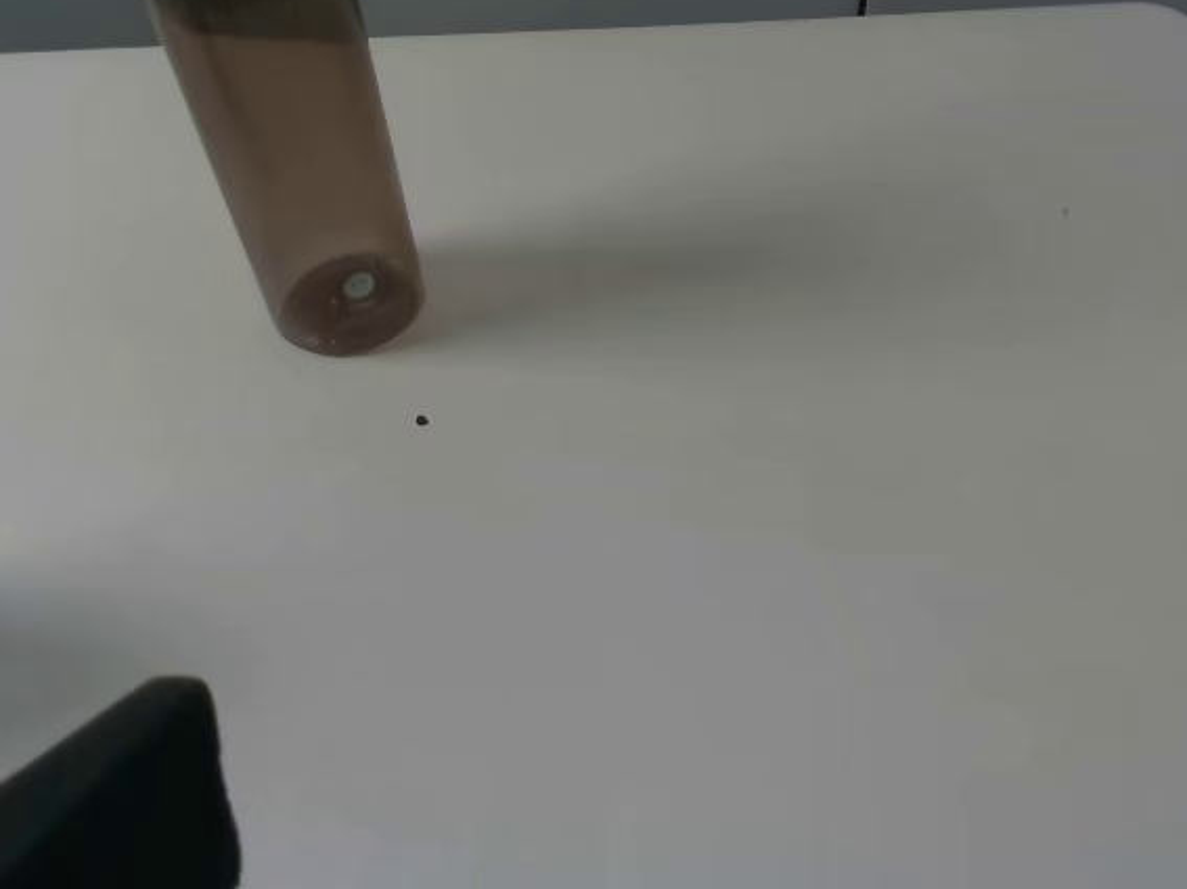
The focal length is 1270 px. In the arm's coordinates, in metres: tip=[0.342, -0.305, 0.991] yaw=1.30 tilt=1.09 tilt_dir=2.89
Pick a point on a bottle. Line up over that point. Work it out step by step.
Bottle: pixel (285, 134)
Where the gripper would land: below the picture
Offset right in the picture ≈ -0.131 m
Offset up in the picture ≈ 0.294 m
Picture right, in the arm's axes = (cos(yaw), sin(yaw)) = (cos(1.30), sin(1.30)) = (0.267, 0.964)
Picture up, in the arm's axes = (-sin(yaw), cos(yaw)) = (-0.964, 0.267)
Move = offset right · picture right + offset up · picture up = -0.131 · (0.267, 0.964) + 0.294 · (-0.964, 0.267) = (-0.318, -0.048) m
New position = tip + move = (0.342, -0.305) + (-0.318, -0.048) = (0.024, -0.353) m
Length of the move = √((-0.318)² + (-0.048)²) = 0.322 m
Lined up to begin with (within 0.02 m)? 0.322 ≥ 0.02, so no
